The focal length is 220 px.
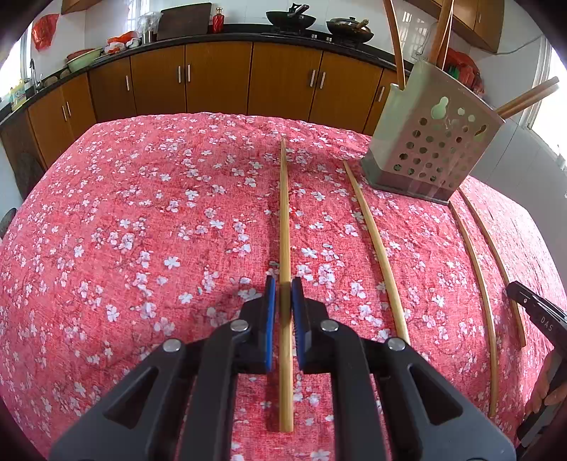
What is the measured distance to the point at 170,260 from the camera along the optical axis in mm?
127

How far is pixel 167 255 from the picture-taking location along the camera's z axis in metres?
0.128

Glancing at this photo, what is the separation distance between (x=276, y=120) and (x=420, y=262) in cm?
24.8

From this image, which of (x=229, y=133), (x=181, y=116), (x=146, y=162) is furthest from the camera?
(x=181, y=116)

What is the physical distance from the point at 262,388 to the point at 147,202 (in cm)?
15.8

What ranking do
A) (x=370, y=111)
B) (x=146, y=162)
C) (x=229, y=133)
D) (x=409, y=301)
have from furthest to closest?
(x=370, y=111) → (x=229, y=133) → (x=146, y=162) → (x=409, y=301)

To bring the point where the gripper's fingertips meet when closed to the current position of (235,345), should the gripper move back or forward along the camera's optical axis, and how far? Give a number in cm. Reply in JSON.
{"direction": "back", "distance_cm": 6.2}

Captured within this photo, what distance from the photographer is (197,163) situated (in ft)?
0.630

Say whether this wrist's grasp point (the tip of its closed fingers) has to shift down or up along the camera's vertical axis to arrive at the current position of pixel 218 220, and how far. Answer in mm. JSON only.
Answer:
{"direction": "up", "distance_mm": 43}

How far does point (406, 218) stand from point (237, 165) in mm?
171

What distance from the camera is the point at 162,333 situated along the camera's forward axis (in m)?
0.098

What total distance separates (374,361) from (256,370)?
4.3 cm

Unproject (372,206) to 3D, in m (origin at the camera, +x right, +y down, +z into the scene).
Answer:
(0.083, -0.023, 0.189)

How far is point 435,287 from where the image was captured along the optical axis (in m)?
0.142

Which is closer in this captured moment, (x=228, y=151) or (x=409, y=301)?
(x=409, y=301)

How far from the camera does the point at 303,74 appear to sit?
958 millimetres

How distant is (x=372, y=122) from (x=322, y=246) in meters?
1.367

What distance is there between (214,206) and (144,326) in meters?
0.101

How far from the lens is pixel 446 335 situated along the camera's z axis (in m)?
0.115

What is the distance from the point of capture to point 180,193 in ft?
0.540

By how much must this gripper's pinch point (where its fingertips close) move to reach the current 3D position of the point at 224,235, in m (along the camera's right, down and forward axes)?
(-0.040, -0.032, 0.015)

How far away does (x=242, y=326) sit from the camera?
0.251ft

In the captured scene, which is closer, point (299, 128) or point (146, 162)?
point (146, 162)

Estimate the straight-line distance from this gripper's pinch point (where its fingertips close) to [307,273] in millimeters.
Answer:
19

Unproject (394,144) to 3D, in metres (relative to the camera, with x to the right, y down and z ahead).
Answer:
(0.103, -0.080, 0.170)

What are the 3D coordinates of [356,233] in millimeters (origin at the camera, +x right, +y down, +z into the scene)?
(58, 1, 165)

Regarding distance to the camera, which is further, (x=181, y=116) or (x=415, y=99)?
(x=181, y=116)
